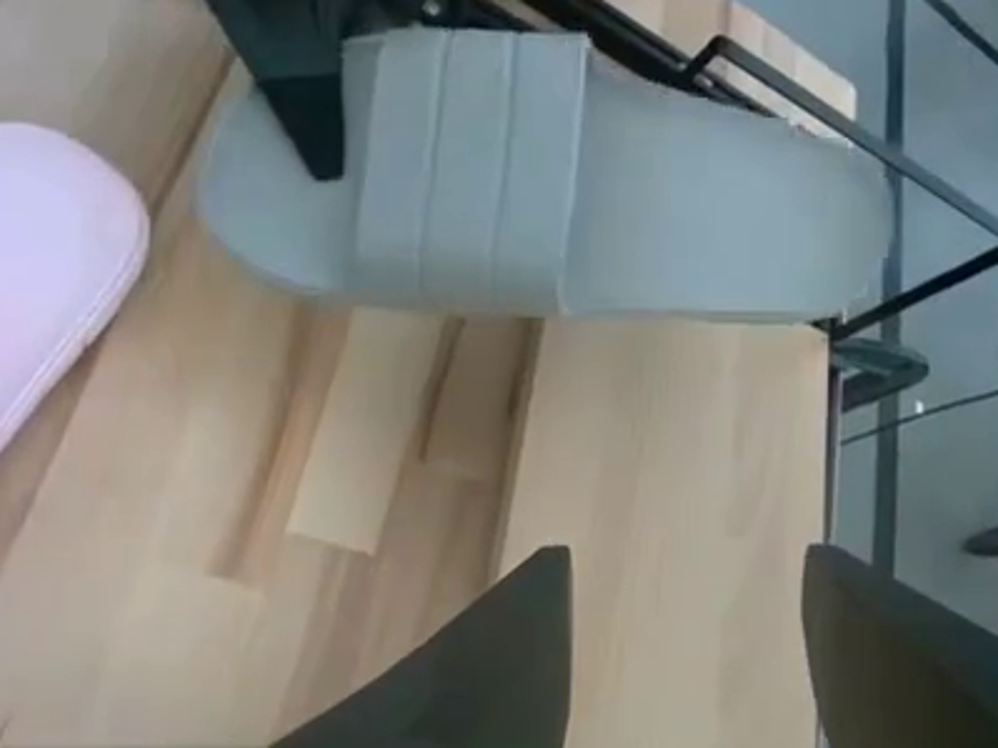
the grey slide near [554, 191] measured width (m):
0.096
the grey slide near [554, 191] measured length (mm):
257
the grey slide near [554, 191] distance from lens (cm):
27.6
